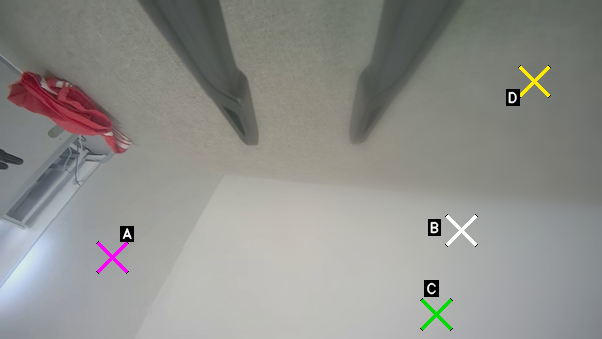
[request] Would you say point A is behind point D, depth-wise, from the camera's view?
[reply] yes
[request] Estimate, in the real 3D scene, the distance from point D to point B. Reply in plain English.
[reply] Point D and point B are 37.6 centimetres apart.
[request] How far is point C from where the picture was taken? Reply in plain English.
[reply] From the lens, point C is about 37.0 centimetres away.
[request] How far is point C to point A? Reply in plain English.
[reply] In the real scene, point C and point A are separated by 90.3 centimetres, point to point.
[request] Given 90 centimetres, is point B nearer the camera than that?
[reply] yes
